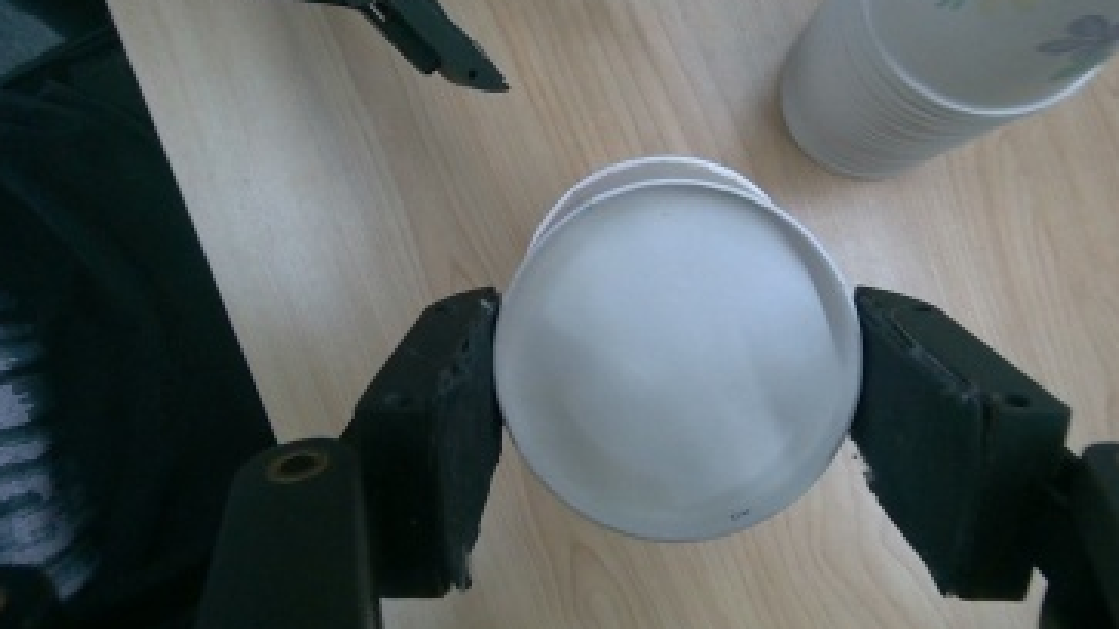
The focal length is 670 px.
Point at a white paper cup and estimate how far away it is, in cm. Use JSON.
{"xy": [676, 337], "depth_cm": 9.1}
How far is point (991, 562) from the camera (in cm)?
7.1
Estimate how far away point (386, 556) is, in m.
0.071
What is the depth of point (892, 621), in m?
0.278
